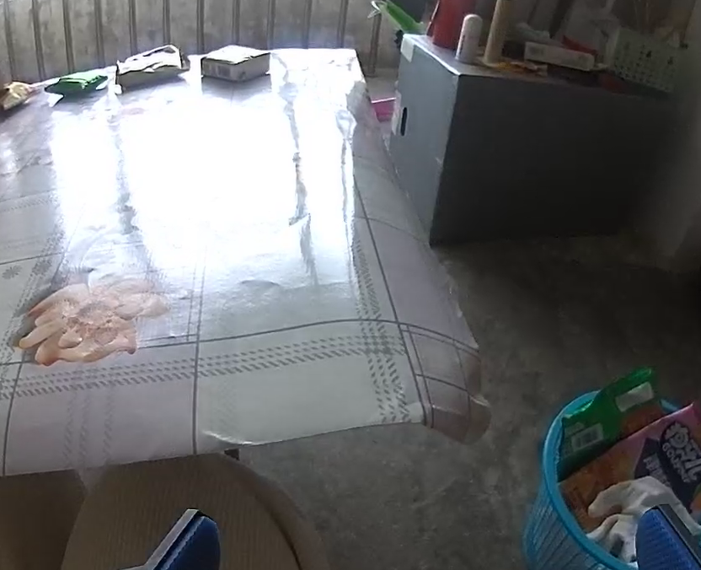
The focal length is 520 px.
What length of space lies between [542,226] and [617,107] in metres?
0.335

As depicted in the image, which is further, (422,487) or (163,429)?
(422,487)

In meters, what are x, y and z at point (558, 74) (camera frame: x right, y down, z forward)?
(0.410, -0.458, 0.964)

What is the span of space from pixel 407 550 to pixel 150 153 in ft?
1.782

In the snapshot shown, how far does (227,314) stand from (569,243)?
1.105 metres

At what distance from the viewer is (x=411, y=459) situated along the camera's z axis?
0.708 m

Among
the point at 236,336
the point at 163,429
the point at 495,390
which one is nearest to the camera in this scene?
the point at 163,429

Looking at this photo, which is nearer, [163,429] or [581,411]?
[163,429]

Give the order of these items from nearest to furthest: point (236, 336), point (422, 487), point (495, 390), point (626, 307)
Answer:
point (236, 336)
point (422, 487)
point (495, 390)
point (626, 307)

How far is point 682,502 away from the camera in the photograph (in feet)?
1.523

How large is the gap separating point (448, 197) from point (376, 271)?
2.639 feet

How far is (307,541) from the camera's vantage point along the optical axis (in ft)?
0.884

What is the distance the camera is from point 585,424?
0.513m

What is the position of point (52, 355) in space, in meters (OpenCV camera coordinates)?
(-0.153, 0.028, 0.231)

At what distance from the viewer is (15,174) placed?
0.395 metres

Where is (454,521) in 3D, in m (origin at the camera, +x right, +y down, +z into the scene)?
(0.134, 0.314, 0.630)

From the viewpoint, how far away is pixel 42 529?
0.266 m

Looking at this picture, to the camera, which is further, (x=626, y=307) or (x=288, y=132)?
(x=626, y=307)

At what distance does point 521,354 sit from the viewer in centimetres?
87.7

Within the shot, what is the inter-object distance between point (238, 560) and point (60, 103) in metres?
0.564

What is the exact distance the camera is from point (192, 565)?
9.5 cm

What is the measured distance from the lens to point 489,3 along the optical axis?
1023 mm

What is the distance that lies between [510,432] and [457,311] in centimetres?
53.4
